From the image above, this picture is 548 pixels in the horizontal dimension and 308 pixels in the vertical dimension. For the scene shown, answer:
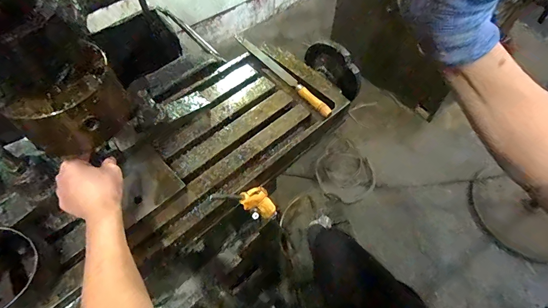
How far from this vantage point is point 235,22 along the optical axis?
81.90 inches

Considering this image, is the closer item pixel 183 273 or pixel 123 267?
pixel 123 267

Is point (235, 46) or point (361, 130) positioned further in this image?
point (235, 46)

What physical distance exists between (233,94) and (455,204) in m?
1.301

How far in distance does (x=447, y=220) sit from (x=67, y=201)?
1497mm

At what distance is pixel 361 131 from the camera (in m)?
1.566

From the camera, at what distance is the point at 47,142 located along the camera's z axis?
402 mm

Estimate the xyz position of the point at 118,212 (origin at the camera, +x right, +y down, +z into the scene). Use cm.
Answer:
(-19.3, 7.3, 40.3)

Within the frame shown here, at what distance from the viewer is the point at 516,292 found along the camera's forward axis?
4.136 feet

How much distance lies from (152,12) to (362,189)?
3.811 ft

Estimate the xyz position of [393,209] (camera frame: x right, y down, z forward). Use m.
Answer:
(0.550, 0.254, 1.493)

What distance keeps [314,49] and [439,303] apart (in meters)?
1.150

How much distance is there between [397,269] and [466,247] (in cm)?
31.8

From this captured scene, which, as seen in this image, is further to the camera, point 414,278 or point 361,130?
point 361,130

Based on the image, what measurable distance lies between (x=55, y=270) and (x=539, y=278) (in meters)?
1.598

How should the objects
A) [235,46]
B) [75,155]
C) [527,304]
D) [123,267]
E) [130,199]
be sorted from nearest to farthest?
[123,267]
[75,155]
[130,199]
[527,304]
[235,46]

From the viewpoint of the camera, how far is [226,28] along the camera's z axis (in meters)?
2.046

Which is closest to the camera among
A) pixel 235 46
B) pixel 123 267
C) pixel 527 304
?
pixel 123 267

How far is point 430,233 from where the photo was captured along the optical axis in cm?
143.7

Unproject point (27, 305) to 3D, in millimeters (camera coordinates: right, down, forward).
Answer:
(-315, 194, 413)

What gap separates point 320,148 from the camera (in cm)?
154.2

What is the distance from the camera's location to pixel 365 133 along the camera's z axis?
5.128 ft

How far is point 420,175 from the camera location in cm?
153.8
